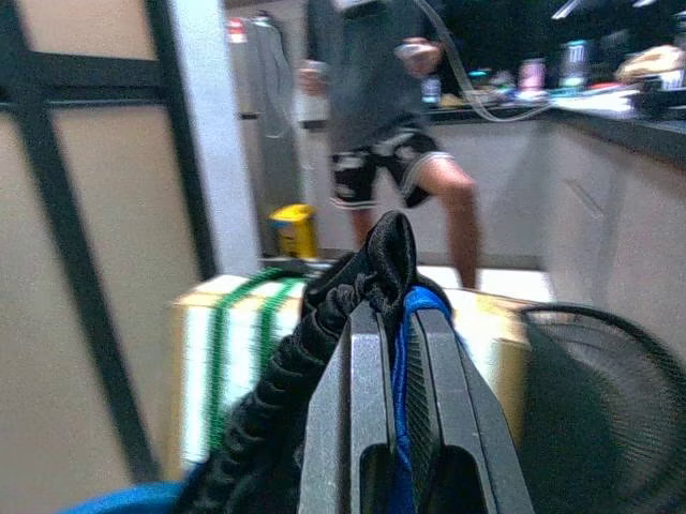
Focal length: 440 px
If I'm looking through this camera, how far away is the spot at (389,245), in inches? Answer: I'd say 4.4 in.
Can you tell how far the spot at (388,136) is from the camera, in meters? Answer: It's about 1.229 m away.
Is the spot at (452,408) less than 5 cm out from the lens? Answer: no
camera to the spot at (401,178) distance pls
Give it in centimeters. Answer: I'd estimate 123.3 cm.
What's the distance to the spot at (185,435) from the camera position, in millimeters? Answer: Approximately 316 mm.
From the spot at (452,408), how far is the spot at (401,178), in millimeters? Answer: 1191 mm
